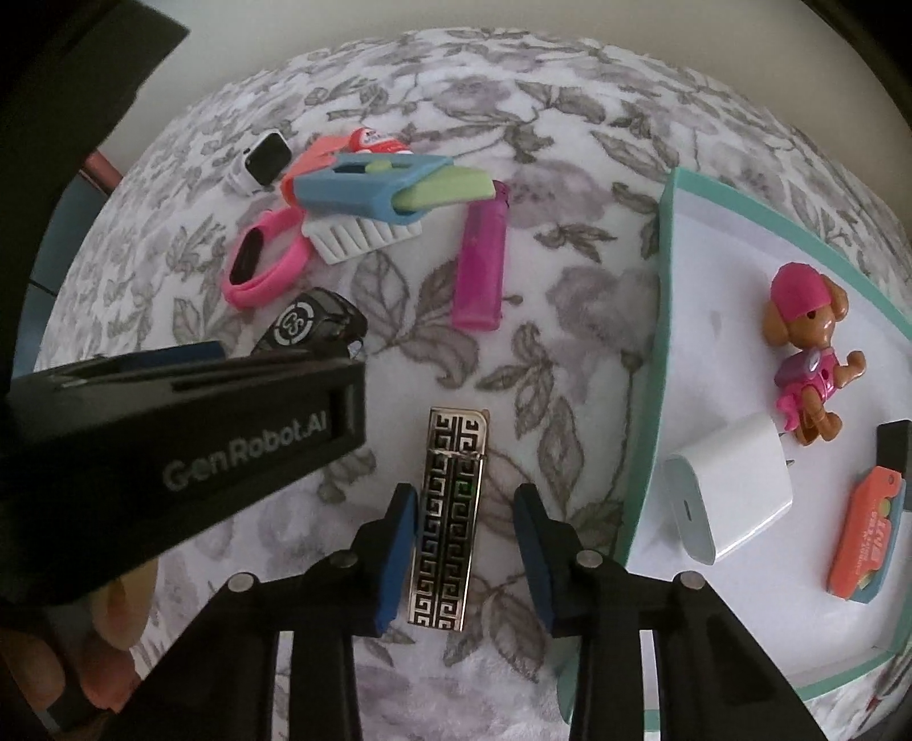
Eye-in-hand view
Comparing the teal-rimmed white tray with the grey floral cloth, the object at greater depth is the grey floral cloth.
The estimated width of the gold-and-black patterned lighter is 0.018 metres.
The estimated depth of the gold-and-black patterned lighter from the camera is 0.114 metres.
distance from the white charger at (730,491) to the gold-and-black patterned lighter at (451,513) is roughly 0.094 metres
